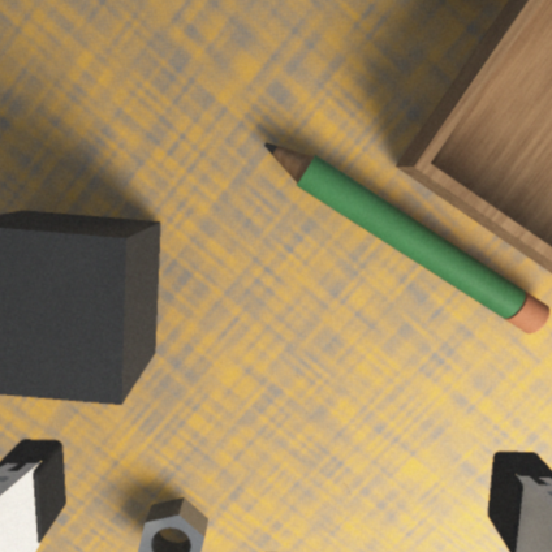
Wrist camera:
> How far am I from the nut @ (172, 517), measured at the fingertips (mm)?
roughly 132 millimetres
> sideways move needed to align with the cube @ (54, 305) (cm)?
6.9 centimetres left
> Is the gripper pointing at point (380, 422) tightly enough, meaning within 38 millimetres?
nope
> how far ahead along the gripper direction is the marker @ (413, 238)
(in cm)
roughly 9.9 centimetres
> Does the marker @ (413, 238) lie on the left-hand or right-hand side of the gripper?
right
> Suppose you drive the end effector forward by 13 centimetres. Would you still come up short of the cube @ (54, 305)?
nope
